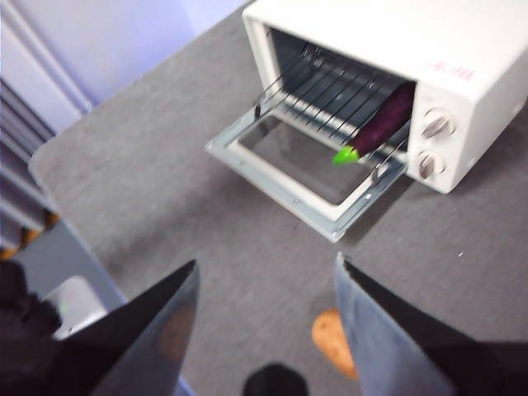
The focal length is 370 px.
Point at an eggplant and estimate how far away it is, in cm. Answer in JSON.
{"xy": [393, 115], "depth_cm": 49.6}
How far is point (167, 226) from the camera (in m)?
0.613
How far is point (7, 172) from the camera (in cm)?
143.9
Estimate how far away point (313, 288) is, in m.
0.508
